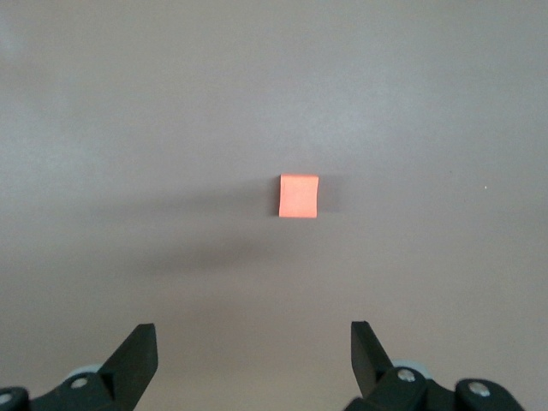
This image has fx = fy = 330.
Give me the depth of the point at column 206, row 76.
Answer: In this image, the depth of the point at column 206, row 76 is roughly 54.9 cm.
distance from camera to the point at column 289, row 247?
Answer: The depth of the point at column 289, row 247 is 59.3 cm.
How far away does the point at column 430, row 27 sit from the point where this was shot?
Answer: The point at column 430, row 27 has a depth from the camera of 52.5 cm.
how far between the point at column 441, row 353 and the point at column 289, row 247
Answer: Going straight from the point at column 441, row 353 to the point at column 289, row 247 covers 35.1 cm.
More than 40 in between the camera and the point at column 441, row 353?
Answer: no
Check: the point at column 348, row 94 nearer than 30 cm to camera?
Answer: no
